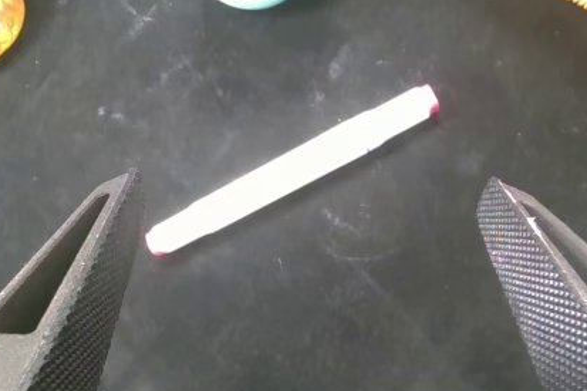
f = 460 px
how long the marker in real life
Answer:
My estimate is 0.154m.
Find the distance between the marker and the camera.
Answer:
Somewhere near 0.215m.
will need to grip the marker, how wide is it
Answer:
About 0.017m, judging by the image.
